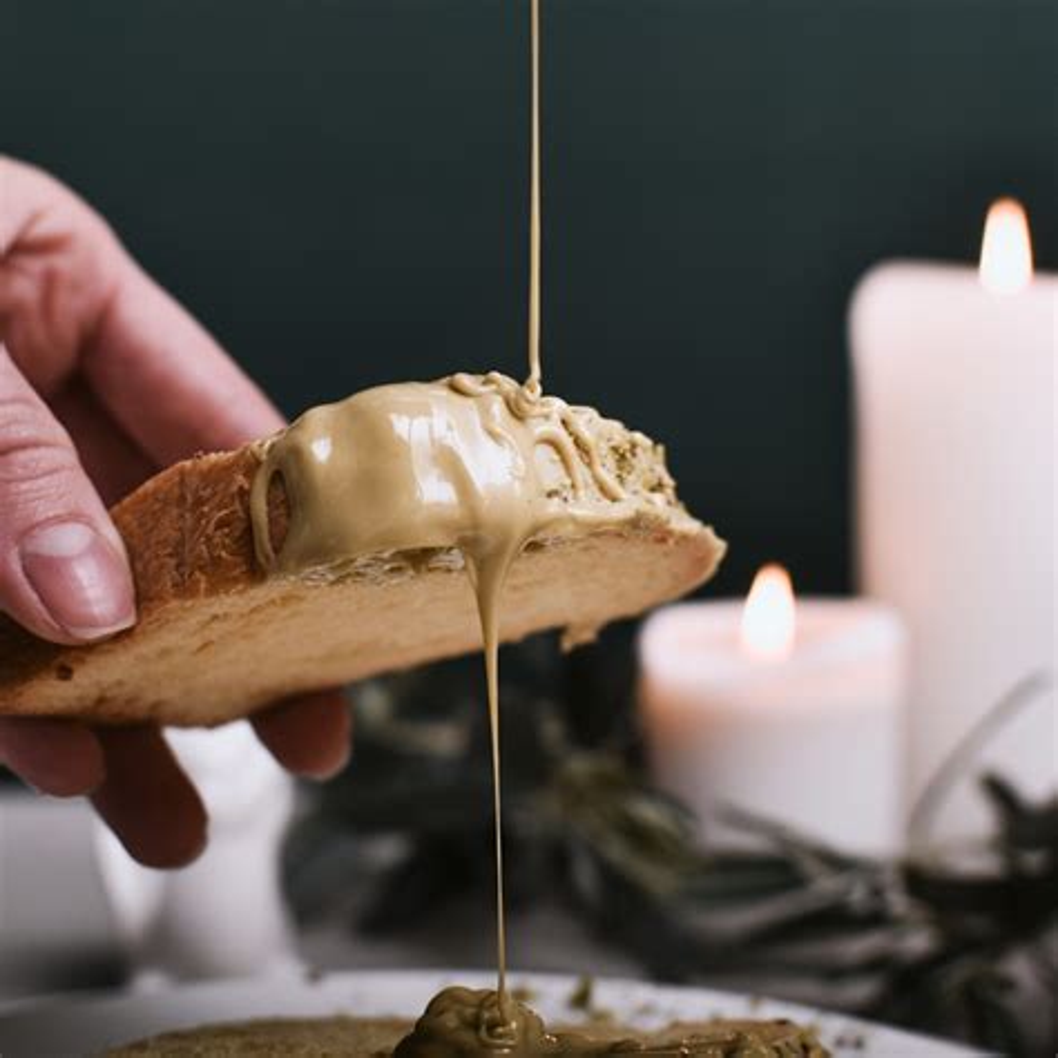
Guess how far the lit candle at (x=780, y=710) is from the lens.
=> Approx. 76.0 centimeters.
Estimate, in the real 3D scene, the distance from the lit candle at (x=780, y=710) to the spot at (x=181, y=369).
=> Approx. 18.4 centimeters.
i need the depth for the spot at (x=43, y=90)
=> Approx. 91.3 centimeters.
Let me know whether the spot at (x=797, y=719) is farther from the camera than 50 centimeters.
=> Yes.
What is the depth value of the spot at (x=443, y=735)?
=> Approx. 79.6 centimeters.
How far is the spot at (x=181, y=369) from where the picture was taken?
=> Approx. 70.6 centimeters.
